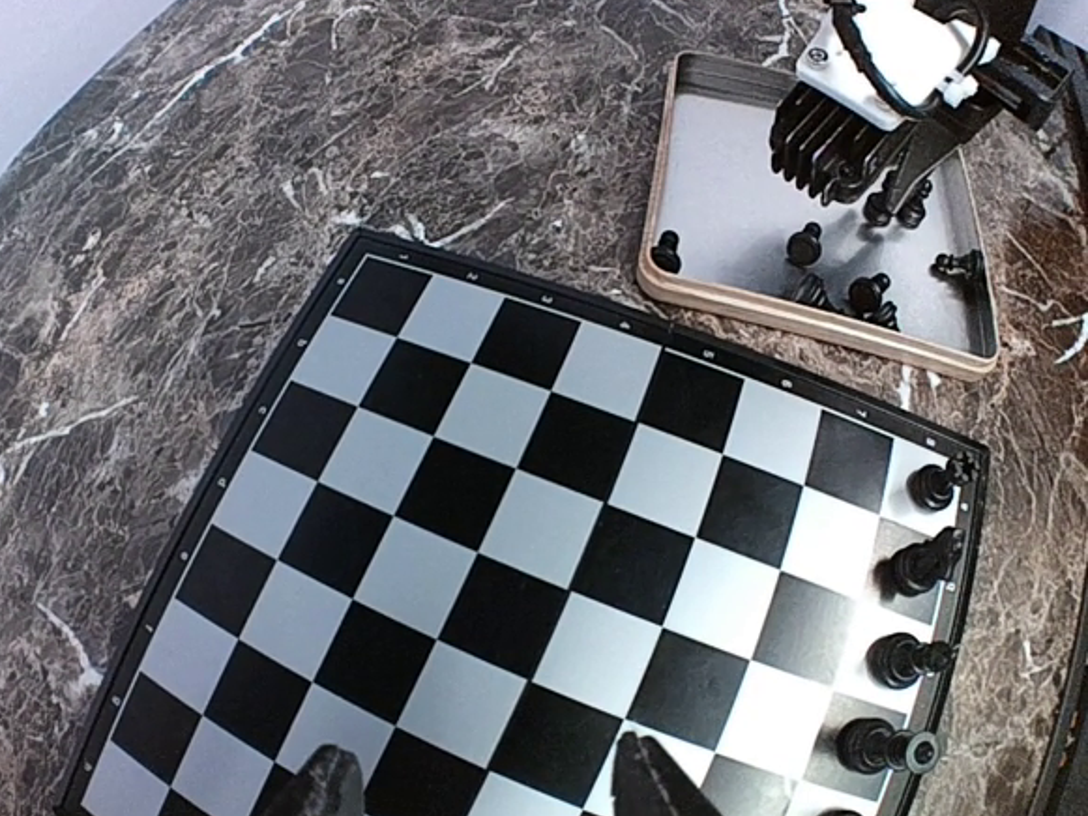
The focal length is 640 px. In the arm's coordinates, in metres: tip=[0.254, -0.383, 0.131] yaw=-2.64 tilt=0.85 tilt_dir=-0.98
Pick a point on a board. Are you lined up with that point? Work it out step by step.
Board: pixel (512, 521)
Where the gripper would land if lowered vertically: (518, 738)
Gap right in the image ~ 0.000 m
Gap up in the image ~ 0.071 m
Image right, in the arm's axes = (cos(yaw), sin(yaw)) = (cos(-2.64), sin(-2.64)) = (-0.877, -0.481)
Image up, in the arm's axes = (-sin(yaw), cos(yaw)) = (0.481, -0.877)
Move = gap right * image right + gap up * image up = 0.000 * (-0.877, -0.481) + 0.071 * (0.481, -0.877) = (0.034, -0.062) m
Goal = tip + move = (0.254, -0.383) + (0.034, -0.062) = (0.288, -0.445) m
Length of the move = sqrt(0.034**2 + (-0.062)**2) = 0.071 m
Lined up (within 0.02 m)? 0.071 >= 0.02, so no
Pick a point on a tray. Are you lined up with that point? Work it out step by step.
Tray: pixel (733, 212)
Where the gripper would land if lowered vertically: (518, 738)
Gap right in the image ~ 0.108 m
Gap up in the image ~ 0.213 m
Image right, in the arm's axes = (cos(yaw), sin(yaw)) = (cos(-2.64), sin(-2.64)) = (-0.877, -0.481)
Image up, in the arm's axes = (-sin(yaw), cos(yaw)) = (0.481, -0.877)
Move = gap right * image right + gap up * image up = 0.108 * (-0.877, -0.481) + 0.213 * (0.481, -0.877) = (0.008, -0.239) m
Goal = tip + move = (0.254, -0.383) + (0.008, -0.239) = (0.262, -0.622) m
Length of the move = sqrt(0.008**2 + (-0.239)**2) = 0.239 m
Lined up (within 0.02 m)? 0.239 >= 0.02, so no
